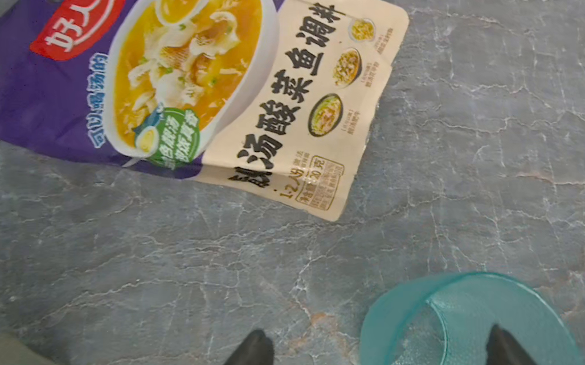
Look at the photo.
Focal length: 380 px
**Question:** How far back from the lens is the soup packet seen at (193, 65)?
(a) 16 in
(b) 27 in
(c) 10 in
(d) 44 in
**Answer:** (c) 10 in

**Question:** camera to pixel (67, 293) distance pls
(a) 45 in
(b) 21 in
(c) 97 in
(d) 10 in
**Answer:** (d) 10 in

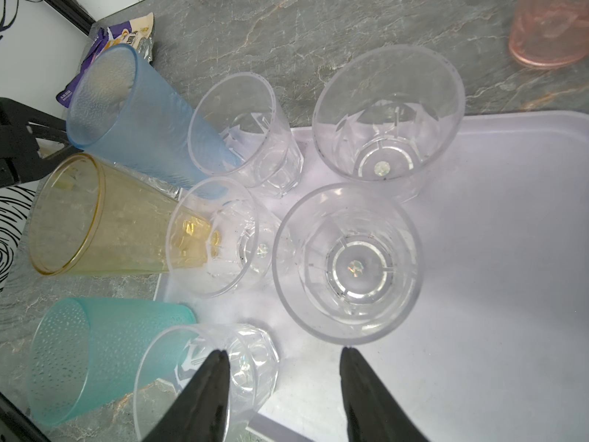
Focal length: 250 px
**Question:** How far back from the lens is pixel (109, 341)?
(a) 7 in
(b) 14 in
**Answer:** (a) 7 in

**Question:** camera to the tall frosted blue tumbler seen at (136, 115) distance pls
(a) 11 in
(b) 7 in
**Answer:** (b) 7 in

